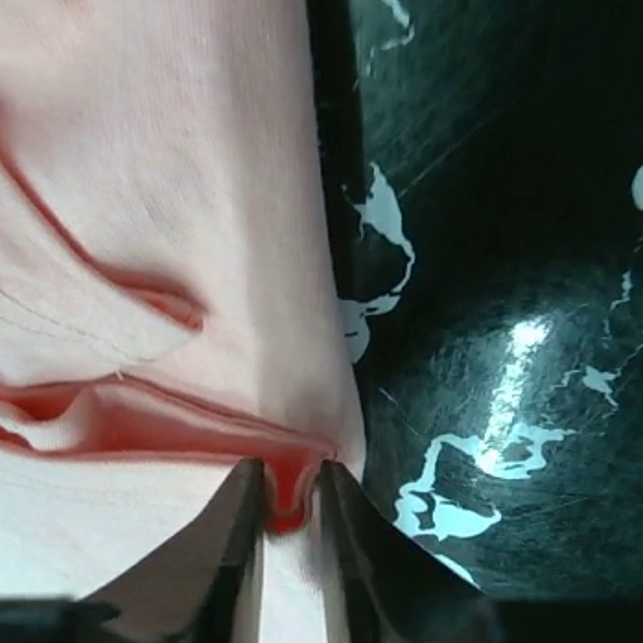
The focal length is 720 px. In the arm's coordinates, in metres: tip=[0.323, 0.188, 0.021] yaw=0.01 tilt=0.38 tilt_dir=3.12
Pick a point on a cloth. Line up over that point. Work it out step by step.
Cloth: pixel (19, 290)
Where the gripper would land: (289, 475)
Offset right in the image ≈ -0.057 m
Offset up in the image ≈ 0.033 m
Image right, in the arm's axes = (cos(yaw), sin(yaw)) = (cos(0.01), sin(0.01)) = (1.000, 0.010)
Image up, in the arm's axes = (-sin(yaw), cos(yaw)) = (-0.010, 1.000)
Move = offset right · image right + offset up · image up = -0.057 · (1.000, 0.010) + 0.033 · (-0.010, 1.000) = (-0.057, 0.032) m
New position = tip + move = (0.323, 0.188) + (-0.057, 0.032) = (0.266, 0.220) m
Length of the move = √((-0.057)² + 0.032²) = 0.065 m
Lined up before moving (within 0.02 m)? 0.065 ≥ 0.02, so no
